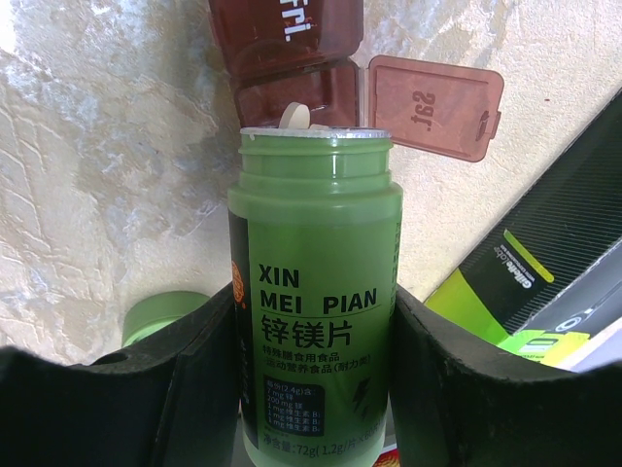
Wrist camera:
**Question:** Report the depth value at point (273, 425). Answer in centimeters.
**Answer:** roughly 10.6 centimeters

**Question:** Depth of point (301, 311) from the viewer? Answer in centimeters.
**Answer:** roughly 9.4 centimeters

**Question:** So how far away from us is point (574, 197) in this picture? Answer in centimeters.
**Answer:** roughly 19.0 centimeters

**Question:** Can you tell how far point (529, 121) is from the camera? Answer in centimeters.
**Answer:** roughly 17.9 centimeters

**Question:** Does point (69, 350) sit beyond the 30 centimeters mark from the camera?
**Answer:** no

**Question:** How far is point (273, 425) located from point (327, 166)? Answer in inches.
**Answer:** roughly 2.9 inches

